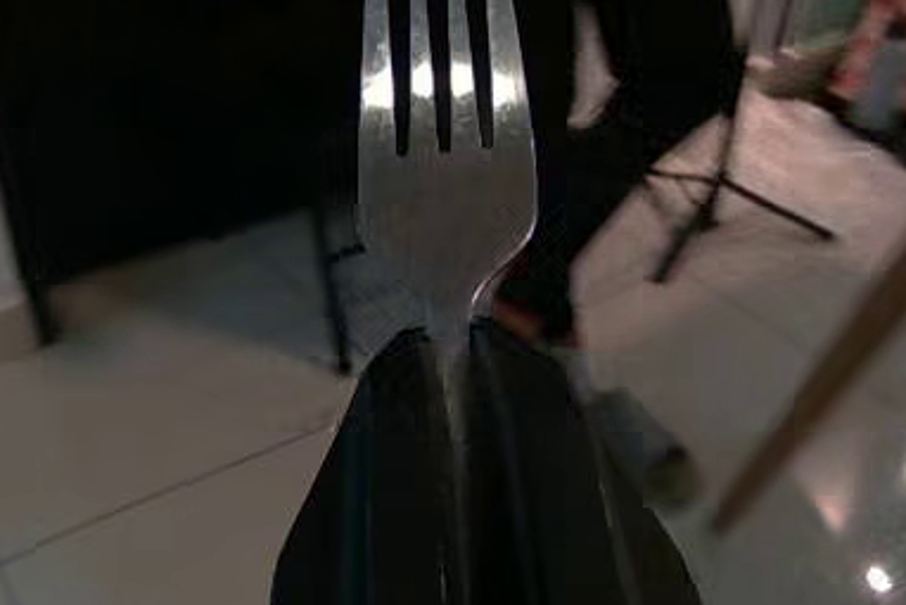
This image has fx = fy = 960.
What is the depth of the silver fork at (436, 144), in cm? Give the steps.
Actual size ~ 2.2 cm
Edge pixels: (359, 144), (532, 144)
Size in pixels = 532 - 359 = 173 px
Depth = focal length * actual size / size in pixels = 960 * 2.2 / 173 = 12.2 cm
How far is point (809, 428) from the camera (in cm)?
93.7
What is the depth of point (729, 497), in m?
1.028
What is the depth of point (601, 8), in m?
0.995
